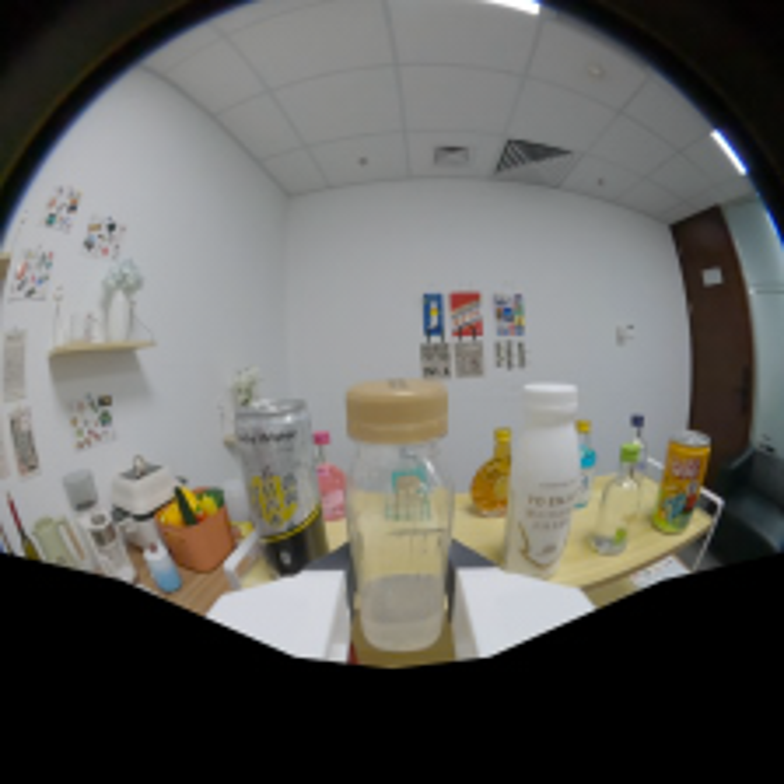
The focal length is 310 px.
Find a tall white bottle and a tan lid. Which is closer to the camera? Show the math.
Tall white bottle: at (544, 453), depth ~ 17.5 cm
Tan lid: at (393, 411), depth ~ 8.6 cm
Compare the depths: 8.6 < 17.5
Closer to the camera: tan lid
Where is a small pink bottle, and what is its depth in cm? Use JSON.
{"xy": [330, 477], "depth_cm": 31.0}
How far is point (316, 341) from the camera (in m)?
2.04
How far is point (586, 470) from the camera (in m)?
0.27
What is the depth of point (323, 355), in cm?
204.1
